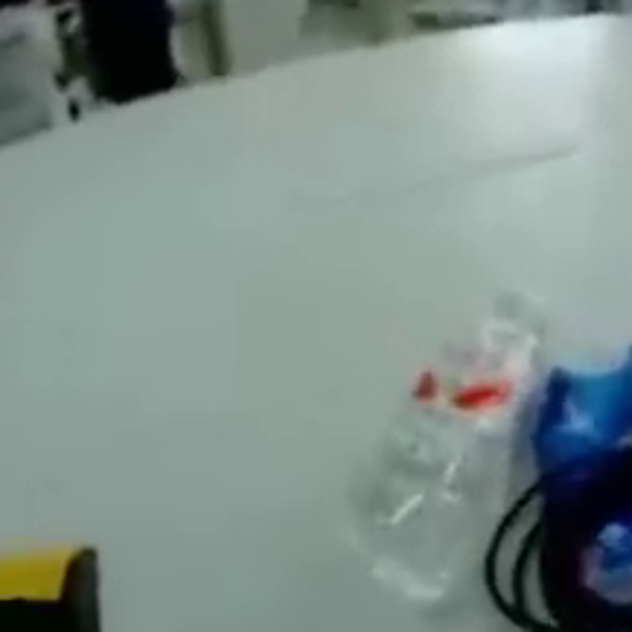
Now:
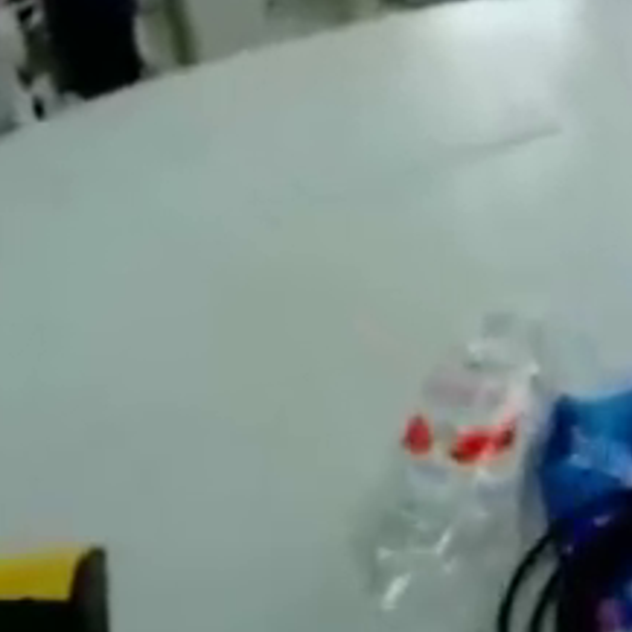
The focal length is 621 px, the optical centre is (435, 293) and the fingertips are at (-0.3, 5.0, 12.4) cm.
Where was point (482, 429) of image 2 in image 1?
[481, 385]
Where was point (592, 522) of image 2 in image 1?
[576, 477]
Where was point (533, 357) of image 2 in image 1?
[534, 335]
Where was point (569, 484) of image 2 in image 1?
[559, 445]
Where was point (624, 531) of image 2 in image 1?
[605, 487]
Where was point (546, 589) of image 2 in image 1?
[529, 536]
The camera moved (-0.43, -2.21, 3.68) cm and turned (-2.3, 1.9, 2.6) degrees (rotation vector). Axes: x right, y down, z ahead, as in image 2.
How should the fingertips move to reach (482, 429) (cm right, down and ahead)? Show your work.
Same point in image 1: (481, 385)
Lens distortion: small
Corrected for the turn = (481, 385) rotated by (2.3, -1.9, -2.6) degrees = (464, 358)
Shift in y = 358 − 429 = -71 px
Pixels from centre = 358 − 293 = 65 px
Depth = (focal length × move down − pixels from centre × move ahead) / shift = (621 × (-2.21) − 65 × 3.68) / (-71) = (-1372.41 − 239.2) / (-71) = -1611.61 / (-71) = 22.7 cm
Right of the camera = (x − centre x) × depth / focal length = (482 − 435) × 22.7 / 621 = 1.7 cm
Down from the camera = (y − centre y) × depth / focal length = (429 − 293) × 22.7 / 621 = 5.0 cm
Offset = (right, down, depth) − fingertips = (1.7, 5.0, 22.7) − (-0.3, 5.0, 12.4) = (2.0, 0.0, 10.3) cm
Between the fingers? no
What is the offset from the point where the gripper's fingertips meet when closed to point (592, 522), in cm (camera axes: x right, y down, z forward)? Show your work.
Same point in image 1: (576, 477)
Lens distortion: too large to triangulate
Estimated depth ≈ 22.8 cm
Right of the camera ≈ 6.2 cm
Down from the camera ≈ 9.1 cm
Offset = (right, down, depth) − fingertips = (6.2, 9.1, 22.8) − (-0.3, 5.0, 12.4) = (6.5, 4.1, 10.4) cm
Between the fingers? no
